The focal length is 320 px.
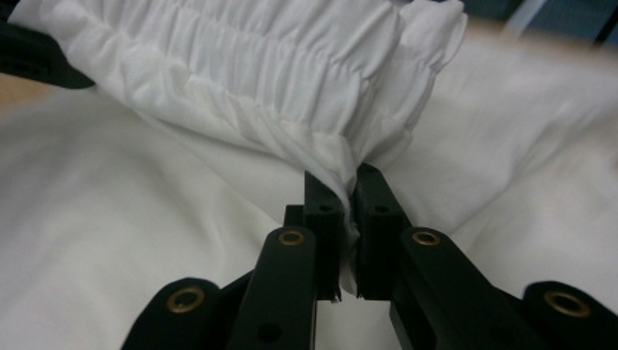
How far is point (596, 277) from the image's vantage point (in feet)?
0.496

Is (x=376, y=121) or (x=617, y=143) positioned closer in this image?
(x=376, y=121)

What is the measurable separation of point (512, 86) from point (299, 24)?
8.12 inches

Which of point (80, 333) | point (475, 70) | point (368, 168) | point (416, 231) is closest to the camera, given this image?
point (416, 231)

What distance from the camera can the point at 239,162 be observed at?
0.383 ft

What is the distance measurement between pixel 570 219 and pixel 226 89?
18.8cm

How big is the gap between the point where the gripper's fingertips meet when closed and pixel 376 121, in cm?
3.2

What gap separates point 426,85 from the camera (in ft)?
0.375

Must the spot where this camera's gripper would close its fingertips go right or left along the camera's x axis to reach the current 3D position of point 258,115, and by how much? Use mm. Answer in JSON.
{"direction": "left", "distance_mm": 25}

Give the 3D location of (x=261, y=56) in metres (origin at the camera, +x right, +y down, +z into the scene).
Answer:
(-0.015, -0.039, 0.102)

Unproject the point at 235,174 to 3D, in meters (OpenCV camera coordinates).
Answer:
(-0.027, -0.001, 0.119)

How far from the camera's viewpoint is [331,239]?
7.9 cm

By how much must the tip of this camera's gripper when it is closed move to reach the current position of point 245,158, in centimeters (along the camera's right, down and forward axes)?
(-3.2, -1.5, 0.3)

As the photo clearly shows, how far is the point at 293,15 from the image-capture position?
95 millimetres

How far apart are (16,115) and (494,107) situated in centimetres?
40.6

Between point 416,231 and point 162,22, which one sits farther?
point 162,22

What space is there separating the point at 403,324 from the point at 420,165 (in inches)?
5.68

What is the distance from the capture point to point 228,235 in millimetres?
186

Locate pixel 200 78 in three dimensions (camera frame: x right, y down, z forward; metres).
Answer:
(-0.038, -0.035, 0.112)

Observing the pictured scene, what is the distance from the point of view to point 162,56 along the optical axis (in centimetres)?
11.2

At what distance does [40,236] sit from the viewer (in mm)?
207

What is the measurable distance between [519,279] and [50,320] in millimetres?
247

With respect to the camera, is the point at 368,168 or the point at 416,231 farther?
the point at 368,168

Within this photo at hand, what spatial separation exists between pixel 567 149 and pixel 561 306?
0.185m

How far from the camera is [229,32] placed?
10.5 centimetres

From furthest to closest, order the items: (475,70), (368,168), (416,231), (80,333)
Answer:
1. (475,70)
2. (80,333)
3. (368,168)
4. (416,231)

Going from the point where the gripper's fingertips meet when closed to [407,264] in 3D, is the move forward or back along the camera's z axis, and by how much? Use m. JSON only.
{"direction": "back", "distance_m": 0.045}
